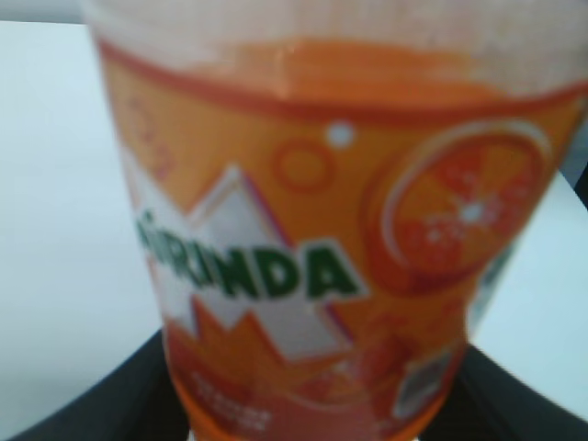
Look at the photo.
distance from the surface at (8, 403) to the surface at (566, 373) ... 0.223 m
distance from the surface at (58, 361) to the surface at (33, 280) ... 0.051 m
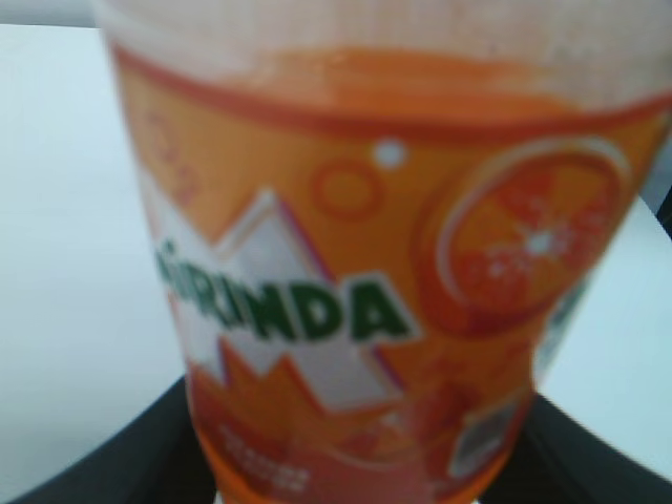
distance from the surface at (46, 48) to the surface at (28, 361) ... 0.328 m
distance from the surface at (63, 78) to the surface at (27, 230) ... 0.181 m
